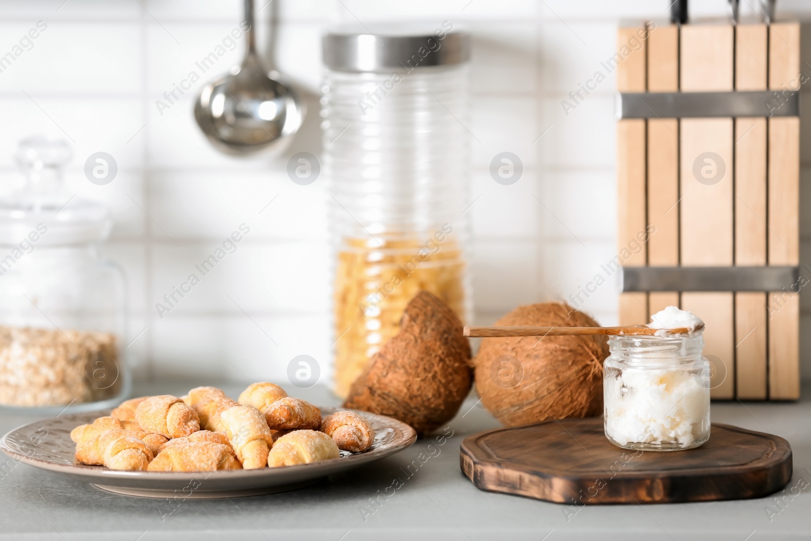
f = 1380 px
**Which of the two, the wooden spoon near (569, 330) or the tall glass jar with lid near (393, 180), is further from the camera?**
The more distant is the tall glass jar with lid.

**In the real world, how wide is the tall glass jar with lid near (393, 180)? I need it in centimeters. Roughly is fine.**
I'd put it at 10 cm.

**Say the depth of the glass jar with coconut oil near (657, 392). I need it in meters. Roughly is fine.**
0.78 m from the camera.

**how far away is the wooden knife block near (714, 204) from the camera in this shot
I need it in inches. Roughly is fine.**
The depth is 37 in.

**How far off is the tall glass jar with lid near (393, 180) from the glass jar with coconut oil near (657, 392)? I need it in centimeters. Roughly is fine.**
Close to 29 cm.

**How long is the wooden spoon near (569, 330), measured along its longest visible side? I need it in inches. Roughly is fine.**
Roughly 5 in.

